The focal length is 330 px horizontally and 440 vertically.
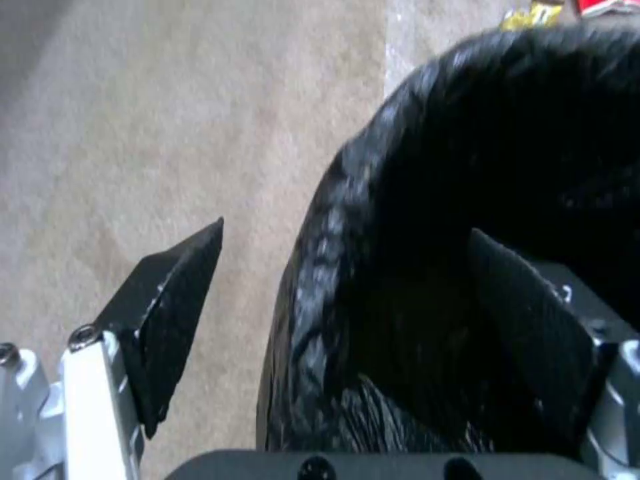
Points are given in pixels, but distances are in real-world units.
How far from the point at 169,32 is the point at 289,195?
10.01 inches

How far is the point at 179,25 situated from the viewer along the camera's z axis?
46.7 centimetres

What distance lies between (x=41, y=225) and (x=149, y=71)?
0.20 metres

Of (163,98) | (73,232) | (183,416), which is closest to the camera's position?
(183,416)

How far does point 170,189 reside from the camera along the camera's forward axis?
1.315ft

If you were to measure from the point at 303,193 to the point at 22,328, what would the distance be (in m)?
0.33

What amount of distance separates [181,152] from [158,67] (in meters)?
0.11

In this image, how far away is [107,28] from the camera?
1.465ft

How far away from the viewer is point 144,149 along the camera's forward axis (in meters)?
0.41

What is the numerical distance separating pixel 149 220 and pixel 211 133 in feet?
0.38

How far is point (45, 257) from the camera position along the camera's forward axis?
1.186 ft

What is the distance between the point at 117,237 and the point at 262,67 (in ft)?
0.84

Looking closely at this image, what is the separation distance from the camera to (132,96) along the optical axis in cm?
42.5

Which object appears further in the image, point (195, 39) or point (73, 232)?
point (195, 39)

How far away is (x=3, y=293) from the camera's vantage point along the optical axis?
13.64 inches

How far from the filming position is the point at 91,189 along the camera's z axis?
0.39 m

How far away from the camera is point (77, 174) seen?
1.280 ft

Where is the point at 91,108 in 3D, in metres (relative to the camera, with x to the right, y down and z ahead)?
(-0.294, -0.126, 0.413)

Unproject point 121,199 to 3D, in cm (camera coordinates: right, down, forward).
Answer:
(-24.1, -3.6, 39.0)

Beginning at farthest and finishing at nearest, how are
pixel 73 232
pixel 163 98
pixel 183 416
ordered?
pixel 163 98, pixel 73 232, pixel 183 416

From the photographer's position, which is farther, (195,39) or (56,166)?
(195,39)

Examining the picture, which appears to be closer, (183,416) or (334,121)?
(183,416)

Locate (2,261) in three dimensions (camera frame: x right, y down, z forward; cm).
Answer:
(-35.1, 1.9, 35.4)
